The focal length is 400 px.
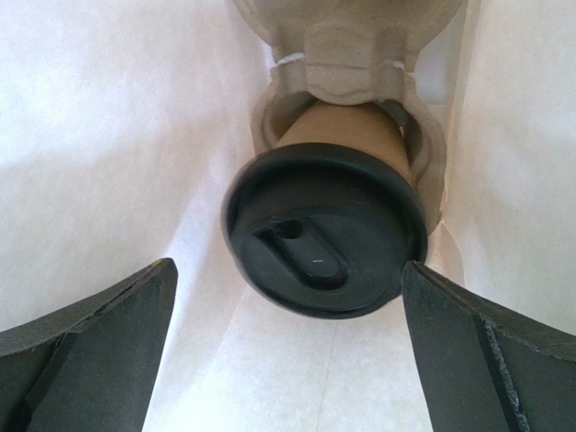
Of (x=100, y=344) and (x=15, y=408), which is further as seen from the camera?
(x=100, y=344)

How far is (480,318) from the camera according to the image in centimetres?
9.0

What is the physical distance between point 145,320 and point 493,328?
0.093 meters

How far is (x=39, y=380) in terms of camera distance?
0.069 meters

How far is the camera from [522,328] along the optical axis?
0.085 m

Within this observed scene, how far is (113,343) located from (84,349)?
0.045 ft

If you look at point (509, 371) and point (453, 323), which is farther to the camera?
point (453, 323)

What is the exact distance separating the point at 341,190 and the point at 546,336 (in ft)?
0.259

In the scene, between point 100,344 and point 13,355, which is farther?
point 100,344

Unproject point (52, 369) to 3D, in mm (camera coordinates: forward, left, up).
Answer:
(73, 43, -28)

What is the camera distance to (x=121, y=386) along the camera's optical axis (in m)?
0.102

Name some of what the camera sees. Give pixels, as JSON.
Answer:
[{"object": "black lid", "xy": [326, 231]}, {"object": "pulp cup tray", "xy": [345, 31]}, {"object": "tan paper cup", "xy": [350, 129]}]

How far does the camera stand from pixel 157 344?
0.130 metres

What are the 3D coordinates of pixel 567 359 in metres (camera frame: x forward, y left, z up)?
(0.063, -0.045, -0.023)

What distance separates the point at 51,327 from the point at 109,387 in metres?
0.022

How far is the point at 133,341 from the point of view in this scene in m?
0.109

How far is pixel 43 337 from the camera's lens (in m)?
0.077

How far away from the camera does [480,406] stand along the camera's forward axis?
0.288 feet
